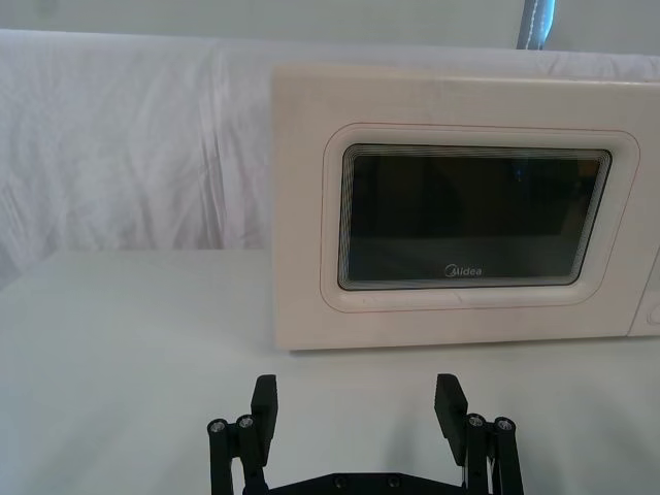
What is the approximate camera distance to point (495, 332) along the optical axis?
1.271 feet

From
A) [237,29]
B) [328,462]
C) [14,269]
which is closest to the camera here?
[328,462]

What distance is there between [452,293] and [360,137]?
0.539 feet

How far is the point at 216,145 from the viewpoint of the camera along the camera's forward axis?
63.2 centimetres

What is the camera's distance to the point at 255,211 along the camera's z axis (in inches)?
26.53

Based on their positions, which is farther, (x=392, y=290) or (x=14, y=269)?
(x=14, y=269)

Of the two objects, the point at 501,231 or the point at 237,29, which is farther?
the point at 237,29

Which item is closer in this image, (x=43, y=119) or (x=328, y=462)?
(x=328, y=462)

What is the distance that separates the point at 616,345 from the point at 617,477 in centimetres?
17.7

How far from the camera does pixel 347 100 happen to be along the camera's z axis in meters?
0.287

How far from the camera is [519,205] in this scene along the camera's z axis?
1.139 feet

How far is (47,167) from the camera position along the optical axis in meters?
0.614

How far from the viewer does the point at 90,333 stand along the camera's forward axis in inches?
16.06

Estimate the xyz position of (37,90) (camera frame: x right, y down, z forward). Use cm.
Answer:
(-42.4, -22.7, 58.0)

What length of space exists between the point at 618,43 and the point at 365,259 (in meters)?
0.920

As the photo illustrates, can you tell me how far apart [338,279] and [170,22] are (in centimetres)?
73.9

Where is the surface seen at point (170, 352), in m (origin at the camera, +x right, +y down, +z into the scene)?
(-0.154, 0.098, 0.385)

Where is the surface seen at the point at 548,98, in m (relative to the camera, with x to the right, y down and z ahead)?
(0.163, -0.114, 0.308)

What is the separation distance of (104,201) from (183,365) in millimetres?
397

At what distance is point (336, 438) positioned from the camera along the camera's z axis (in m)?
0.298

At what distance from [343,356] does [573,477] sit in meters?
0.196

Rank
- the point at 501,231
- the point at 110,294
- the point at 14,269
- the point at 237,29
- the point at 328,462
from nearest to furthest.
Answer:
the point at 328,462 < the point at 501,231 < the point at 110,294 < the point at 14,269 < the point at 237,29

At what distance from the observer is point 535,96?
30.5cm
